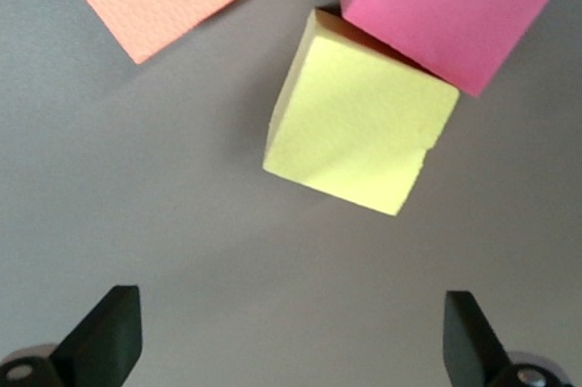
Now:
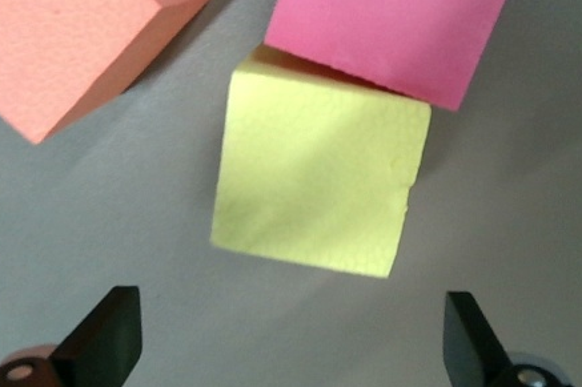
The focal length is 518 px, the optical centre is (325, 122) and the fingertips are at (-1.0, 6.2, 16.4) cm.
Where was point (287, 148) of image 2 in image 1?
[342, 102]
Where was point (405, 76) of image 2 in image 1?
[445, 64]
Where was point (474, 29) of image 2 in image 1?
[504, 39]
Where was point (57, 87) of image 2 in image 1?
[167, 20]
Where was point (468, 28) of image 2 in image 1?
[499, 37]
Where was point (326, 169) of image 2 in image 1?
[369, 124]
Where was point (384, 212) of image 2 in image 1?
[405, 165]
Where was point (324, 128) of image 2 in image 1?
[375, 92]
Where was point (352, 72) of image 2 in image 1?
[405, 53]
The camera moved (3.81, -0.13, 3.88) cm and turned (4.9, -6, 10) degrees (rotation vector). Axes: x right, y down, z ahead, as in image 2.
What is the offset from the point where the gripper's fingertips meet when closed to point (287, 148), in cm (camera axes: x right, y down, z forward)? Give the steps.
Match in image 1: (342, 102)
Lens distortion: small
With the camera's turn undone = (342, 102) rotated by (-4.9, 6, -10) degrees = (397, 139)
Shift in x = 397 - 287 = 110 px
Pixels from centre = 397 - 325 = 72 px
Depth = (focal length × move right - pixels from centre × move ahead) / shift = (518 × 3.81 - 72 × 3.88) / 110 = (1973.58 - 279.36) / 110 = 1694.22 / 110 = 15.4 cm
Right of the camera = (x - centre x) × depth / focal length = (287 - 325) × 15.4 / 518 = -1.1 cm
Down from the camera = (y - centre y) × depth / focal length = (148 - 122) × 15.4 / 518 = 0.8 cm
From the fingertips = (right, down, depth) - fingertips = (-1.1, 0.8, 15.4) - (-1.0, 6.2, 16.4) = (-0.1, -5.4, -1.0) cm
Between the fingers? no
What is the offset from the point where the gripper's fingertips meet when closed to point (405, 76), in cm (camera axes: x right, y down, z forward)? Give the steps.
Match in image 1: (445, 64)
Lens distortion: small
With the camera's turn undone = (445, 64) rotated by (-4.9, 6, -10) degrees = (494, 82)
Shift in x = 494 - 405 = 89 px
Pixels from centre = 494 - 325 = 169 px
Depth = (focal length × move right - pixels from centre × move ahead) / shift = (518 × 3.81 - 169 × 3.88) / 89 = (1973.58 - 655.72) / 89 = 1317.86 / 89 = 14.8 cm
Right of the camera = (x - centre x) × depth / focal length = (405 - 325) × 14.8 / 518 = 2.3 cm
Down from the camera = (y - centre y) × depth / focal length = (76 - 122) × 14.8 / 518 = -1.3 cm
From the fingertips = (right, down, depth) - fingertips = (2.3, -1.3, 14.8) - (-1.0, 6.2, 16.4) = (3.3, -7.5, -1.6) cm
Between the fingers? no
